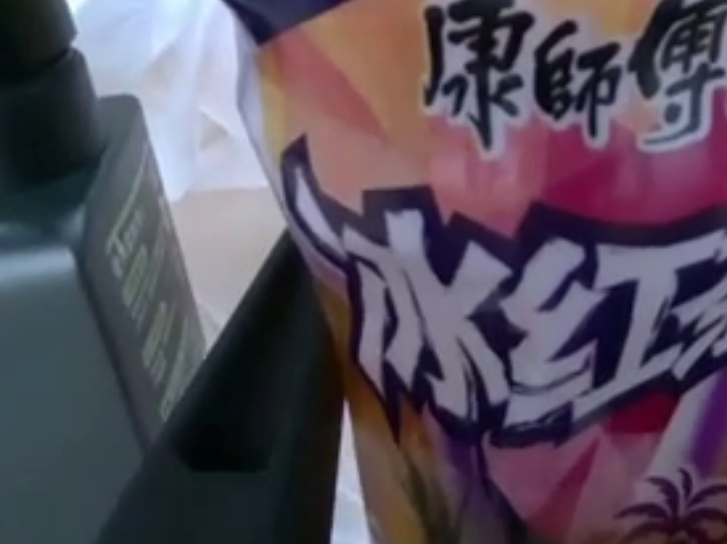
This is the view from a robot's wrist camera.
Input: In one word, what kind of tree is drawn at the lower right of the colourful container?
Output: Palm
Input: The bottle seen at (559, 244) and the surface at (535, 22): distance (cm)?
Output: The surface at (535, 22) lies at a distance from the bottle seen at (559, 244) of about 1.9 centimetres.
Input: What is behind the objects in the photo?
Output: Whitish, crumpled-looking material
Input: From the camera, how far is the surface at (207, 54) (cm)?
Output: The distance between the lens and the surface at (207, 54) is 25.3 centimetres.
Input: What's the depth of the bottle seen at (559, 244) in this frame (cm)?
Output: From the lens, the bottle seen at (559, 244) is about 7.2 centimetres away.
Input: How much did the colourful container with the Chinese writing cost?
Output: Can't tell from the photo
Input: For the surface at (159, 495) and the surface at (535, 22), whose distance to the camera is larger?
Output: From the camera's viewpoint, the farther of the surface at (159, 495) and the surface at (535, 22) is the surface at (159, 495).
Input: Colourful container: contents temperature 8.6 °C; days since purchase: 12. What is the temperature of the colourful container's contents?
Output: 8.6 °C
